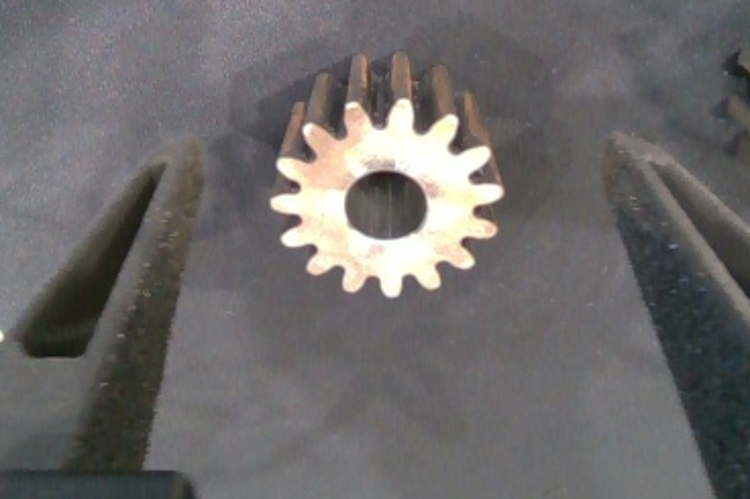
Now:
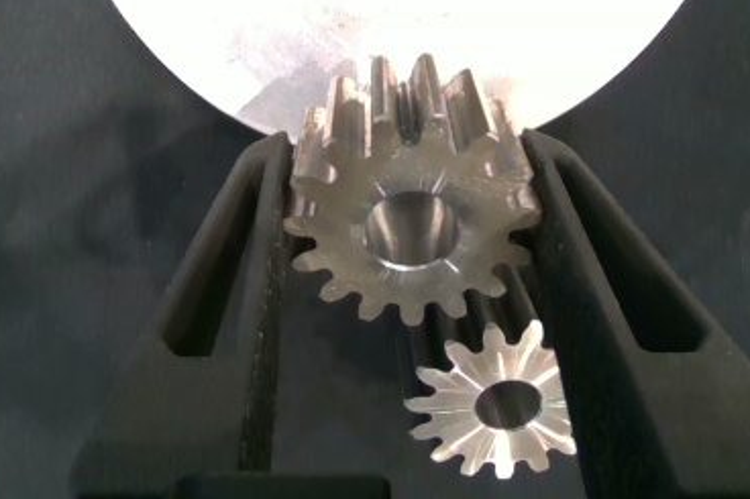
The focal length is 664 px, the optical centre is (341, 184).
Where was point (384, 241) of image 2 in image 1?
moved
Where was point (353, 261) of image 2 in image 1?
moved
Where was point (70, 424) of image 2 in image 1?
[229, 164]
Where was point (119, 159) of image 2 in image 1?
out of view
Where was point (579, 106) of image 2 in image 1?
out of view
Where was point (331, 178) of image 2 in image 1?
moved
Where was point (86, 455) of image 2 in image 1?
on the gripper
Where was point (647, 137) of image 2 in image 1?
out of view
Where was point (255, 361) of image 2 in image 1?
on the gripper
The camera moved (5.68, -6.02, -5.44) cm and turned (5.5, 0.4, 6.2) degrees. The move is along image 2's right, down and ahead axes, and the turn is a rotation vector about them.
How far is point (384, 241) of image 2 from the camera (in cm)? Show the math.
In image 1: it moved, so can't triangulate
Depth ≈ 11.0 cm
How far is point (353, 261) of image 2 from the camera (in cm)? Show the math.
In image 1: it moved, so can't triangulate
Depth ≈ 10.9 cm
